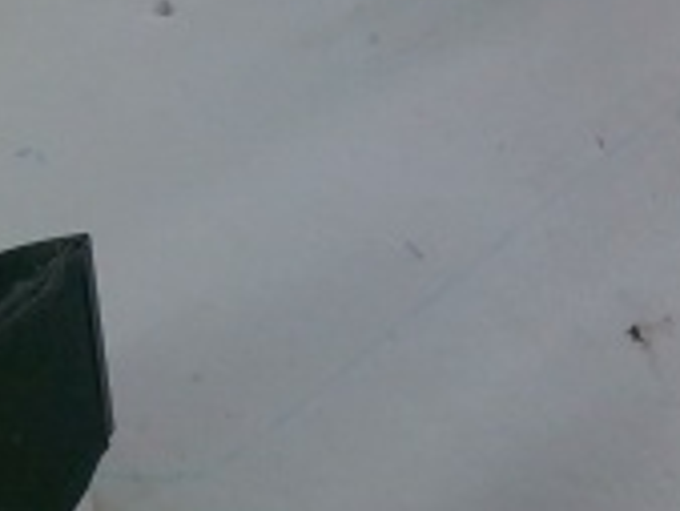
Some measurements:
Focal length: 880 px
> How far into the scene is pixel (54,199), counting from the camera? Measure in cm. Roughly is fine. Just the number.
22
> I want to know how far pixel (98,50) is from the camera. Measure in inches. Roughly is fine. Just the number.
9
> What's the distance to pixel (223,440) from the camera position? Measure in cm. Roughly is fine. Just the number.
19
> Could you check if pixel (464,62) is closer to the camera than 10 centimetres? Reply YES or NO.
NO
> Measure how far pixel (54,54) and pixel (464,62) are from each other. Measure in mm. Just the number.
112
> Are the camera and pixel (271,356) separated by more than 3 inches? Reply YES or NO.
YES
